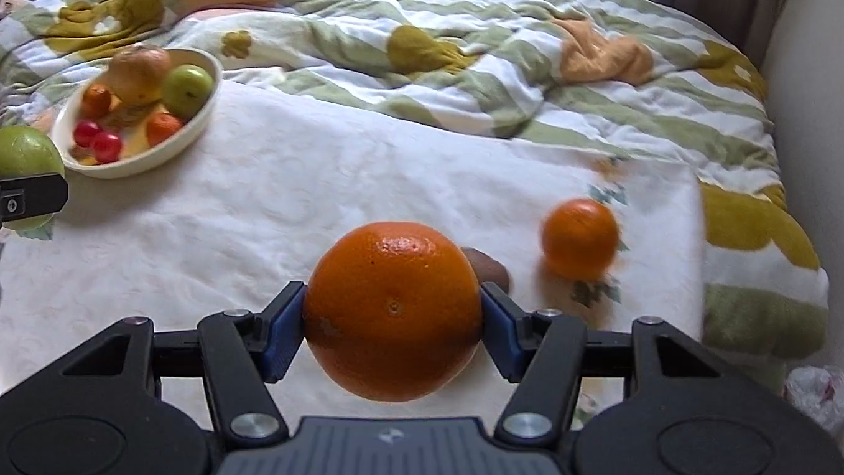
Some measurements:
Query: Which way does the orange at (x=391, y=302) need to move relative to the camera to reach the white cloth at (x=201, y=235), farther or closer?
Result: Farther.
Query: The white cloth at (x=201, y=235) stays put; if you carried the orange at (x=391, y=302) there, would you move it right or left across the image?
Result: Left.
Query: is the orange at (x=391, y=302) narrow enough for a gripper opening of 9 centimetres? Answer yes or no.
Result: Yes.
